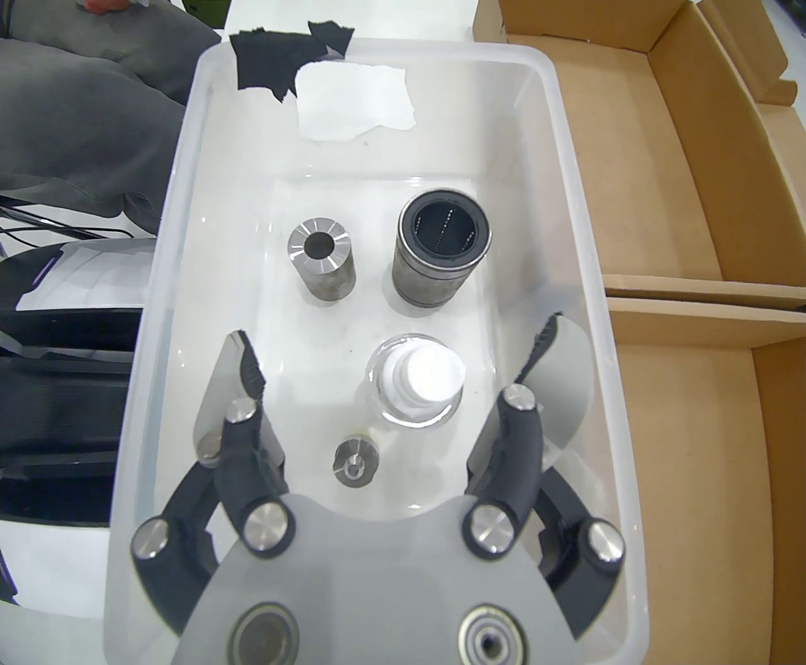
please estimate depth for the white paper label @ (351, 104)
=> In camera coordinates, the white paper label @ (351, 104) has a depth of 19.0 centimeters.
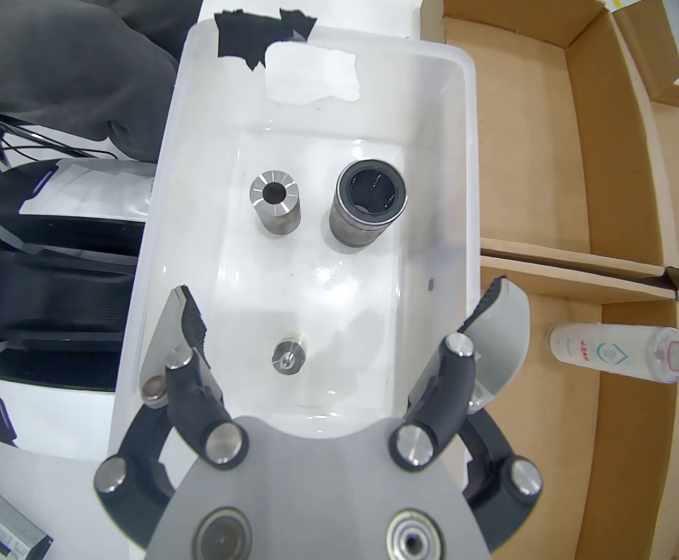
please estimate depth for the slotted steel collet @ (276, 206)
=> In camera coordinates, the slotted steel collet @ (276, 206) has a depth of 19.2 centimeters.
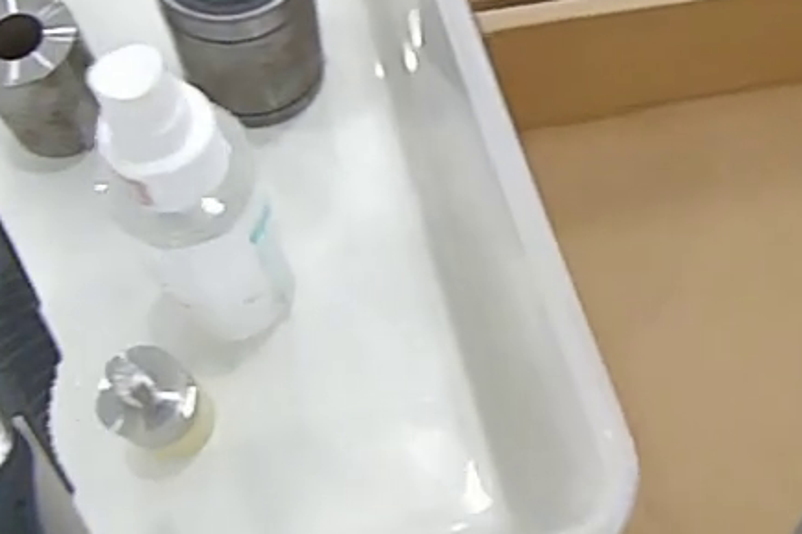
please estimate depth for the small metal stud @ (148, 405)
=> In camera coordinates, the small metal stud @ (148, 405) has a depth of 23.9 centimeters.
